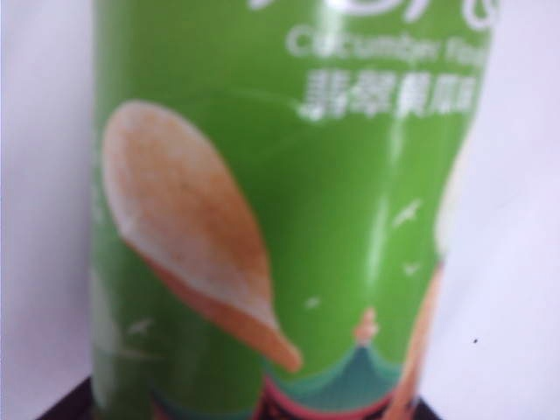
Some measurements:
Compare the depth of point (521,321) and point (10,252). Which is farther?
The farther one is point (521,321).

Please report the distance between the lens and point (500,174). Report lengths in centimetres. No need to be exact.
Somewhere near 13 centimeters.

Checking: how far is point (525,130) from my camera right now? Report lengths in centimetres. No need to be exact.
Close to 13 centimeters.

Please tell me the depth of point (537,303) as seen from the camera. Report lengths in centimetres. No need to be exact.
Estimated at 14 centimeters.

